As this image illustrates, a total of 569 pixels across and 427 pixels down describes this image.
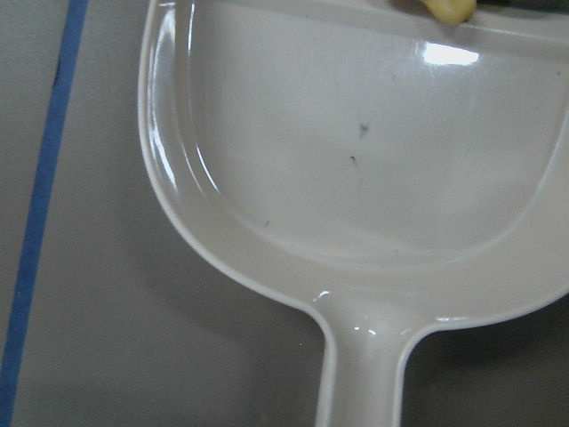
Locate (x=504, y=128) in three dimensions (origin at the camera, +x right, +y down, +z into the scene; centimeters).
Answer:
(11.6, -4.6, 21.8)

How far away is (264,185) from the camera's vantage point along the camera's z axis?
21.6 centimetres

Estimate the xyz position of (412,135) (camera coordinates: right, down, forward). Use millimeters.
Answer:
(67, -42, 218)

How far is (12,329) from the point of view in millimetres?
216

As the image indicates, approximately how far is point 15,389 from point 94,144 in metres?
0.135

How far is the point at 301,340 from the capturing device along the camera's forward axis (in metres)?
0.219

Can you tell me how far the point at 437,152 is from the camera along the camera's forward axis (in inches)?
8.56

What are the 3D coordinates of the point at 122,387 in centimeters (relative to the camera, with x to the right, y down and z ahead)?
(-8.6, 9.0, 21.7)

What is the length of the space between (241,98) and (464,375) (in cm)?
18.9

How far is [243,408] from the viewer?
218 millimetres

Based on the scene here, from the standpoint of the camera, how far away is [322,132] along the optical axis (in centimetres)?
21.8

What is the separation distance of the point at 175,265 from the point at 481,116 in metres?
0.179

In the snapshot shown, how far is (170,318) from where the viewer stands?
21.8cm

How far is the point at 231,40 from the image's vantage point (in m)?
0.217

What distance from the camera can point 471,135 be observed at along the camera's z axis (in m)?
0.218

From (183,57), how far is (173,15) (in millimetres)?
22

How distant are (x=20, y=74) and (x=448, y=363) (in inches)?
10.80

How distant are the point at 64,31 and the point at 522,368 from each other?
304 mm
